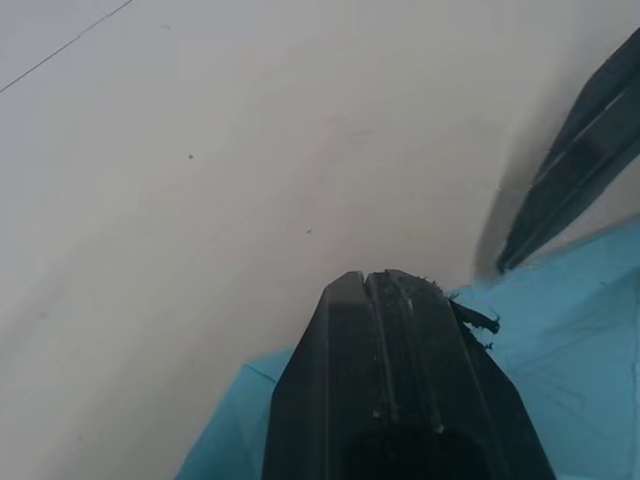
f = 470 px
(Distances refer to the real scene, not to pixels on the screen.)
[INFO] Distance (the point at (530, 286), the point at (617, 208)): 0.03 metres.
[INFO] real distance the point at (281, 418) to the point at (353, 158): 0.08 metres.
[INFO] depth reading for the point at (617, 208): 0.11 metres.
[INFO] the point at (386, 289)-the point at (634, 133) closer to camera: The point at (386, 289).
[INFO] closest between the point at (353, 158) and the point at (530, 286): The point at (530, 286).
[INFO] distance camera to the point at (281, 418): 0.06 metres.
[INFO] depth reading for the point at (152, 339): 0.10 metres.
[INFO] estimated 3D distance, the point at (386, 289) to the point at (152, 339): 0.05 metres.
